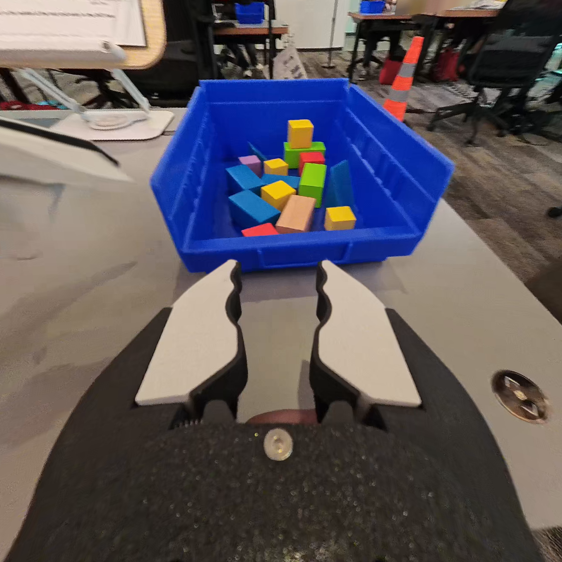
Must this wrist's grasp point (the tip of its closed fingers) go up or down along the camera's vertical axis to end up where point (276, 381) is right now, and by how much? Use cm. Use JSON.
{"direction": "down", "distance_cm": 8.4}

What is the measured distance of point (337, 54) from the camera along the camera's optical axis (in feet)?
15.882

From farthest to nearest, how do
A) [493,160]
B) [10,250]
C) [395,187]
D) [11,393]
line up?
[493,160], [395,187], [11,393], [10,250]

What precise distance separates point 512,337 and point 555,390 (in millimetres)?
41

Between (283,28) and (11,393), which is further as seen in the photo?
(283,28)

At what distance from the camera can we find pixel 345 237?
7.76 inches

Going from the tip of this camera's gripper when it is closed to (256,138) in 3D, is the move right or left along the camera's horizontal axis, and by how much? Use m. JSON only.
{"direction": "left", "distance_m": 0.039}

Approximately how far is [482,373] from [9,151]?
0.300 m

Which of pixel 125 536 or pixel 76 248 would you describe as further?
pixel 76 248

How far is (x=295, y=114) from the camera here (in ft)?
1.204

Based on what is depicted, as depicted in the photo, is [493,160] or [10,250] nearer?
[10,250]

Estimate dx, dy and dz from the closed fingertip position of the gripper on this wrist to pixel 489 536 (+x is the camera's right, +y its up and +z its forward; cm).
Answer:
(3.5, -5.2, -10.5)

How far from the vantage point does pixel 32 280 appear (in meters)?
0.233

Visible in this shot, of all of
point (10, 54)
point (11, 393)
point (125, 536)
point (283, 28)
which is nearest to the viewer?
point (125, 536)

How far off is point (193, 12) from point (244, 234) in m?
1.707

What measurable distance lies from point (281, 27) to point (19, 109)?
215.8 cm

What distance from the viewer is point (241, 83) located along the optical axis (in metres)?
0.336

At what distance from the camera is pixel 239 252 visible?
193 millimetres

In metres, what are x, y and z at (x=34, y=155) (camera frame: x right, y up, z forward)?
(-0.105, 0.053, 0.100)

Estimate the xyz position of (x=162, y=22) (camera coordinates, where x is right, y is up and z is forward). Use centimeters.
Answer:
(-17.5, 38.1, 34.8)

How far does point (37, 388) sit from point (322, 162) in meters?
0.379

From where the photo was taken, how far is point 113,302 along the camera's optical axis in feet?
0.713

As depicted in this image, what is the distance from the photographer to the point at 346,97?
1.115 feet

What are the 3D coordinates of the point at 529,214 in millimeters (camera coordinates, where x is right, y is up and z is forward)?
(1512, 404, 1436)

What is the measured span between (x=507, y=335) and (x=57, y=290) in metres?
0.406

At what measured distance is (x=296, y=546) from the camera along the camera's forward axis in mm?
37

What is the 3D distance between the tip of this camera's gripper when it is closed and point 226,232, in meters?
0.156
